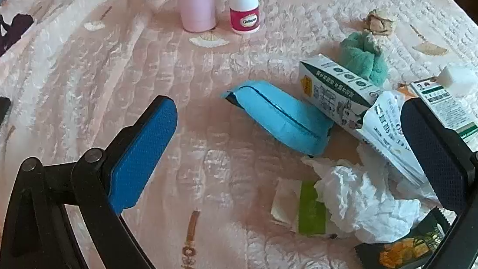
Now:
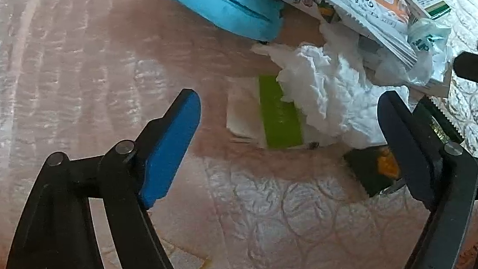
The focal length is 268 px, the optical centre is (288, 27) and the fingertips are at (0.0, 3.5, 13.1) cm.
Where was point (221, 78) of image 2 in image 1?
[273, 176]
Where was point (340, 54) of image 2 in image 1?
[365, 174]
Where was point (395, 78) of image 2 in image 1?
[411, 191]
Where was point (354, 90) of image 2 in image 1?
[369, 202]
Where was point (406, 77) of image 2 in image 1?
[420, 192]
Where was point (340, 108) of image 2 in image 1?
[355, 213]
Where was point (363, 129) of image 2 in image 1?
[371, 230]
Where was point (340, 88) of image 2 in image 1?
[358, 199]
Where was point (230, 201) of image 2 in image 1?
[260, 264]
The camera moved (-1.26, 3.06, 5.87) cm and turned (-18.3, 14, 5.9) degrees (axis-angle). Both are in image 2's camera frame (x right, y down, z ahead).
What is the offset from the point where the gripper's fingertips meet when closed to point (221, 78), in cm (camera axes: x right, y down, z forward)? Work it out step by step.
Match in image 1: (273, 176)
Lens distortion: too large to triangulate
Estimated depth ≈ 20.0 cm
Right of the camera ≈ -5.2 cm
Down from the camera ≈ 3.9 cm
From the fingertips = (right, down, depth) - fingertips = (-5.2, 3.9, 20.0) - (0.0, 3.5, 13.1) = (-5.2, 0.4, 6.9) cm
If I closed now, would that point be between the fingertips? no
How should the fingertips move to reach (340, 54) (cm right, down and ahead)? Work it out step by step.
Match in image 1: (365, 174)
Lens distortion: too large to triangulate
Estimated depth ≈ 16.4 cm
Right of the camera = (x - centre x) · depth / focal length = (340 - 288) · 16.4 / 268 = 3.2 cm
Down from the camera = (y - centre y) · depth / focal length = (54 - 27) · 16.4 / 268 = 1.7 cm
From the fingertips = (right, down, depth) - fingertips = (3.2, 1.7, 16.4) - (0.0, 3.5, 13.1) = (3.2, -1.8, 3.3) cm
If I closed now, would that point be between the fingertips? no
